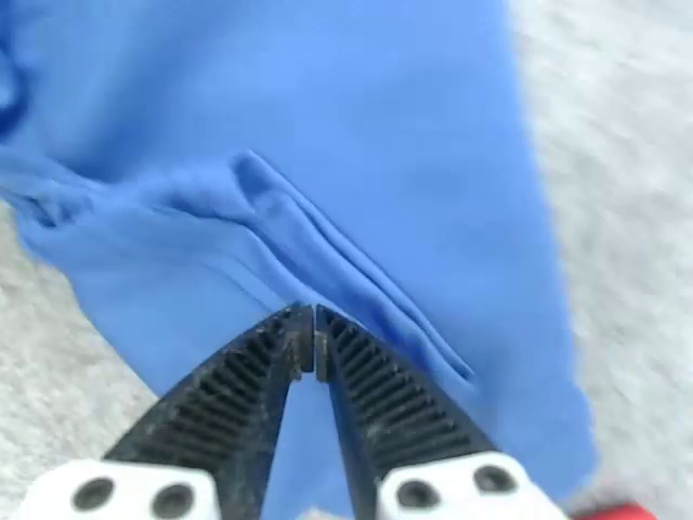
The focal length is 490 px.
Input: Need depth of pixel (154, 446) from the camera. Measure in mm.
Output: ~83 millimeters
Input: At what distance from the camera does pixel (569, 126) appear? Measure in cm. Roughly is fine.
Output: ~14 centimeters
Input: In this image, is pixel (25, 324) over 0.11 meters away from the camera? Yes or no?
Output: Yes
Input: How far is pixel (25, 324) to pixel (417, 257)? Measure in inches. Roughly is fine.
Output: ~5 inches
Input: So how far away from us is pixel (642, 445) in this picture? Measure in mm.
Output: ~190 millimeters
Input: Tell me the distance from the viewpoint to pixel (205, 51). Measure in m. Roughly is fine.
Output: ~0.12 meters
